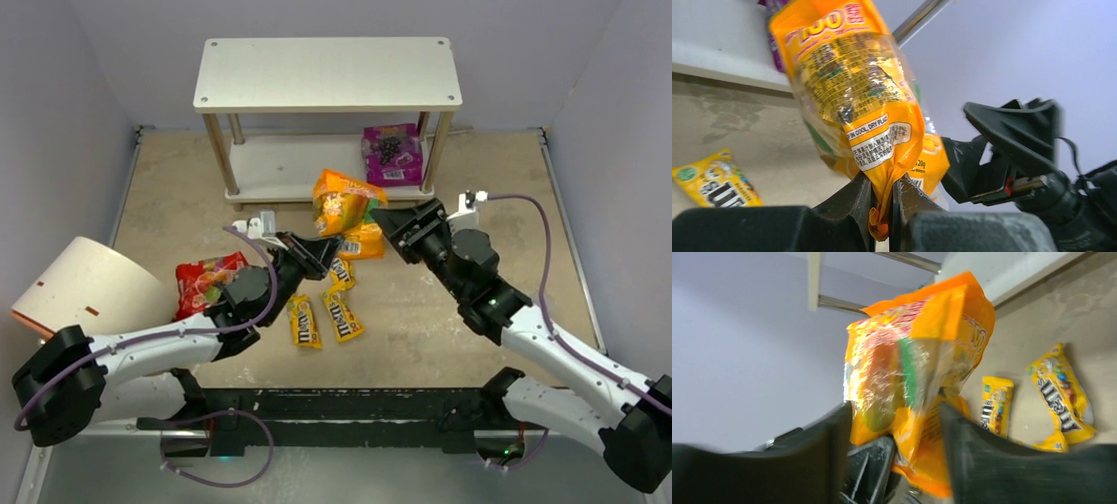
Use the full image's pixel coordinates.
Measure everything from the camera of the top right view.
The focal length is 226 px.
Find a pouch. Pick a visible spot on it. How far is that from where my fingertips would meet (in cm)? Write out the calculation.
Where the fingertips would meet: at (886, 166), depth ~ 14.8 cm
Pouch: at (850, 89), depth ~ 10.9 cm
Ahead = object depth - fingertip depth = 10.9 - 14.8 = -3.9 cm
Right of the fingertips ~ -1.5 cm
Down from the fingertips ~ -4.4 cm
Total distance = sqrt(ahead**2 + right**2 + down**2) = sqrt((-3.9)**2 + (-1.5)**2 + (-4.4)**2) = 6.1 cm
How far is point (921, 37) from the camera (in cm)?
81.3
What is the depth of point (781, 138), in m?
0.38
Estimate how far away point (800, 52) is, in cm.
11.8
